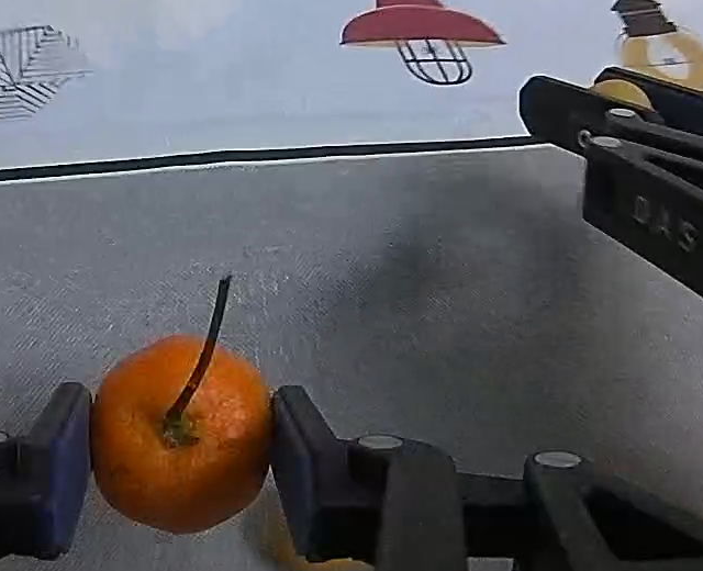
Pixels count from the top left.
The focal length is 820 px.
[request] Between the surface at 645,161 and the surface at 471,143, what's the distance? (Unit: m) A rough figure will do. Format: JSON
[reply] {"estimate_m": 0.15}
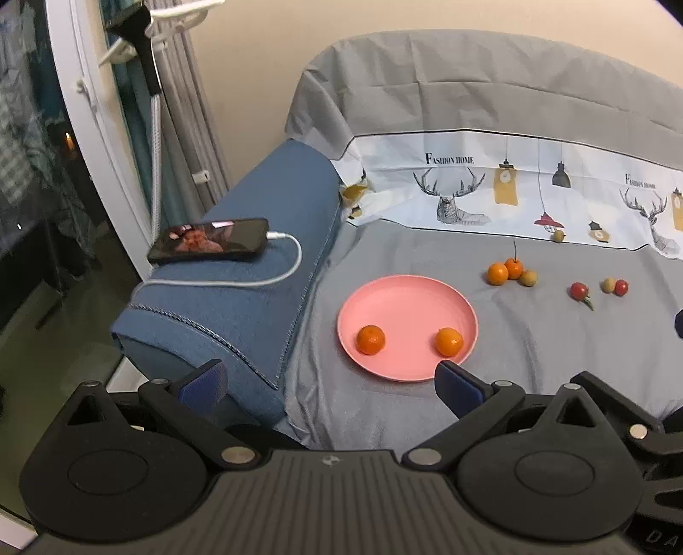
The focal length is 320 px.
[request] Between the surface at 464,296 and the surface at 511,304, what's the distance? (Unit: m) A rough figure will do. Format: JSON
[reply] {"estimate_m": 0.08}
